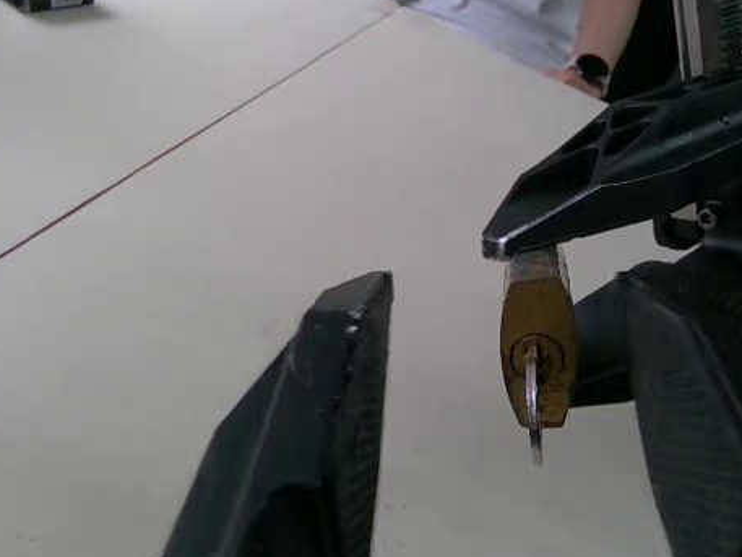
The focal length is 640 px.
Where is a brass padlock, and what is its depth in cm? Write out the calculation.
Pixel: (538, 335)
Opposite edges: (538, 252), (538, 434)
Span in the image = 434 − 252 = 182 px
Physical span ≈ 3.1 cm
Depth = focal length × physical span / span in the image = 640 × 3.1 / 182 = 10.9 cm
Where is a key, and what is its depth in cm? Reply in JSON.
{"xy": [530, 405], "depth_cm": 10.7}
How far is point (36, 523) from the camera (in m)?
0.162
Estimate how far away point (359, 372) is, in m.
0.076
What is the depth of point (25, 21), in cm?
36.1
